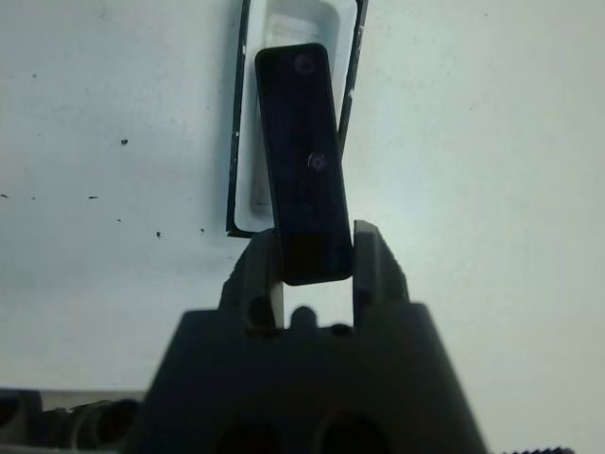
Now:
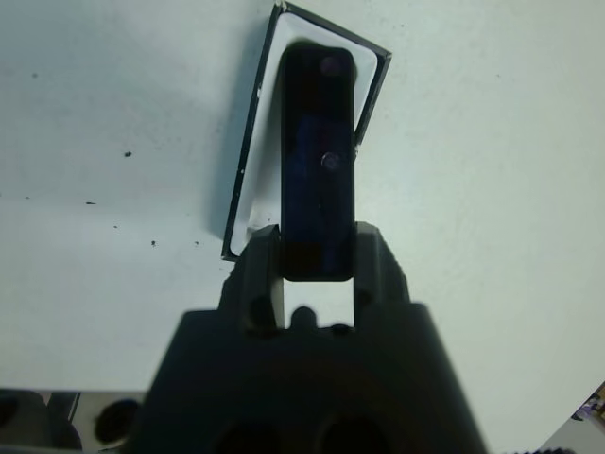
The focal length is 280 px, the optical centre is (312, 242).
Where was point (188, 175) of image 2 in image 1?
[185, 157]
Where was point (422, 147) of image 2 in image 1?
[421, 100]
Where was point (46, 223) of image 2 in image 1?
[51, 224]
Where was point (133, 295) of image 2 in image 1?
[143, 296]
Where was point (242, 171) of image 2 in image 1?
[236, 149]
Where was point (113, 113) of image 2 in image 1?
[107, 102]
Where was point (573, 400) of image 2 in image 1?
out of view
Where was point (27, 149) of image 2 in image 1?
[29, 149]
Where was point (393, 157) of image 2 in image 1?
[392, 114]
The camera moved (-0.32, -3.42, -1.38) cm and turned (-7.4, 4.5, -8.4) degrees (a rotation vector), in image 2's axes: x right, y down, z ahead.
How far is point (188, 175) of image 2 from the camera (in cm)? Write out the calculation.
In image 1: (185, 157)
Lens distortion: small
With the camera's turn undone = (185, 157) rotated by (7.4, -4.5, 8.4) degrees = (168, 90)
Parallax in y = 90 − 175 = -85 px
Pixels from centre = 90 − 242 = -152 px
Depth = (focal length × move down − pixels from centre × move ahead) ÷ parallax = (280 × (-3.42) − (-152) × (-1.38)) ÷ (-85) = (-957.6 − 209.76) ÷ (-85) = -1167.36 ÷ (-85) = 13.7 cm
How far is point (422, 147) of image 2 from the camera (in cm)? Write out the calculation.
In image 1: (421, 100)
Lens distortion: small
With the camera's turn undone = (421, 100) rotated by (7.4, -4.5, 8.4) degrees = (426, 74)
Parallax in y = 74 − 147 = -73 px
Pixels from centre = 74 − 242 = -168 px
Depth = (focal length × move down − pixels from centre × move ahead) ÷ parallax = (280 × (-3.42) − (-168) × (-1.38)) ÷ (-73) = (-957.6 − 231.84) ÷ (-73) = -1189.44 ÷ (-73) = 16.3 cm
